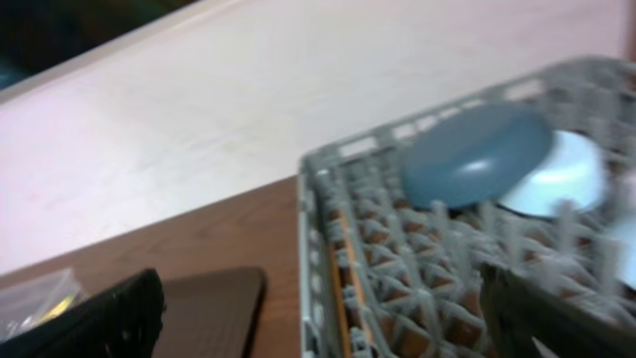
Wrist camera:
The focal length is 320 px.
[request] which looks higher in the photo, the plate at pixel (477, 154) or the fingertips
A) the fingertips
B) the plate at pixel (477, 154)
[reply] B
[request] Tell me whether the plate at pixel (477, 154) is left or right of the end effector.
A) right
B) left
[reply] A
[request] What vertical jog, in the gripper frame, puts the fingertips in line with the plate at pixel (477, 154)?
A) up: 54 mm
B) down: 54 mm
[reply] B
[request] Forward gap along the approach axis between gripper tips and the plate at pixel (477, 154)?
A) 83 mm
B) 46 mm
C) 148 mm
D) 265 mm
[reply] D
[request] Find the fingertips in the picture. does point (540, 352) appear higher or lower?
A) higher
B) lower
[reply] B
